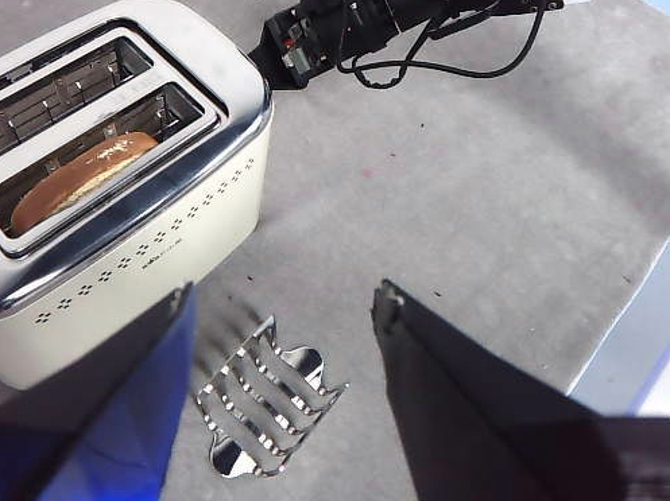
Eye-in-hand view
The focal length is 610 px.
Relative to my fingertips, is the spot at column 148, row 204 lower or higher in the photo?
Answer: Higher.
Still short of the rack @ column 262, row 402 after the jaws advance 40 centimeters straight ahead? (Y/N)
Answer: N.
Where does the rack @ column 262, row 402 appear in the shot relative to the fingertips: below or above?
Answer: Below.
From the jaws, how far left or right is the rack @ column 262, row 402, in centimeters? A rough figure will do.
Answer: 2 to the left
